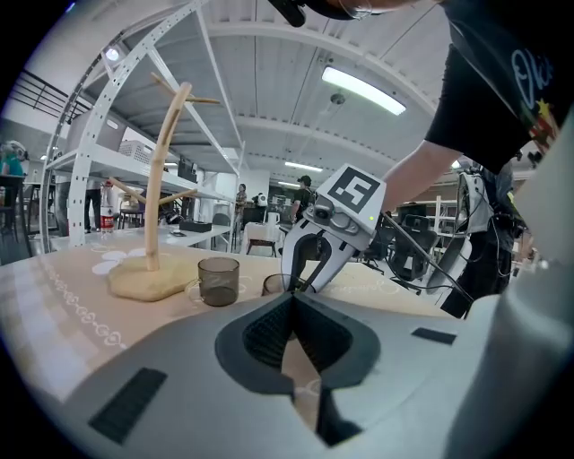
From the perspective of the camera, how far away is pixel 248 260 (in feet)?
1.065

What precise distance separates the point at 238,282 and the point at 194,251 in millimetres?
231

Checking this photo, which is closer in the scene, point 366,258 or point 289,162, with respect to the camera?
point 366,258

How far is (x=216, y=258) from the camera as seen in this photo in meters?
0.182

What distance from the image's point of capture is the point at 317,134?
2621 mm

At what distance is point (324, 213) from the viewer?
17.7 cm

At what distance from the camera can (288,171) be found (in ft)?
14.931

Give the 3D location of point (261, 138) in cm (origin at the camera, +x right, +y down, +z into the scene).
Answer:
(-73.3, -232.1, 317.4)

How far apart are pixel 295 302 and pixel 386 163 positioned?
4.280 m

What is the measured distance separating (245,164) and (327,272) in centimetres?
516.7

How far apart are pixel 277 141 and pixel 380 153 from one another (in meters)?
2.756

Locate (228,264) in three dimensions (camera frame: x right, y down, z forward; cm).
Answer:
(-8.9, 5.7, 18.4)

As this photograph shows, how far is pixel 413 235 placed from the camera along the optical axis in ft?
4.106

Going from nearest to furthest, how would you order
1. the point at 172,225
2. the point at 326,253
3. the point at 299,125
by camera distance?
the point at 326,253
the point at 172,225
the point at 299,125

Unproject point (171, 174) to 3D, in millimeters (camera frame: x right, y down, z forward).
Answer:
(-603, -268, 543)

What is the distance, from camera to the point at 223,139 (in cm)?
158.1

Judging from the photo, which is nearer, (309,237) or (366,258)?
(309,237)

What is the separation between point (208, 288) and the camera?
140 mm

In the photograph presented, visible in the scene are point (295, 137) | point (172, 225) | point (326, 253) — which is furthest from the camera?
point (295, 137)

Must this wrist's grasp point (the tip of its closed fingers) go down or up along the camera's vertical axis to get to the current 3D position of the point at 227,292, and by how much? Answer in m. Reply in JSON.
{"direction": "down", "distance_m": 0.028}

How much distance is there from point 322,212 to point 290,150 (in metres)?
4.123

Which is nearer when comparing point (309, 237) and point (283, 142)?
point (309, 237)

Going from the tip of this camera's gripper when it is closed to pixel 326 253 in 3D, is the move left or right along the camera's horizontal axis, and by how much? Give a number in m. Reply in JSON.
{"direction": "right", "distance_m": 0.044}

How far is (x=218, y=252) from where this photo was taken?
13.54 inches

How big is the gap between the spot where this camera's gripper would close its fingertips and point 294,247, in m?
0.083

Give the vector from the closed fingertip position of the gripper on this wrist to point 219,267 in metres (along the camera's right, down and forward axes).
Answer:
(-0.110, 0.007, 0.070)

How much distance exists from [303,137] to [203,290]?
3.584 meters
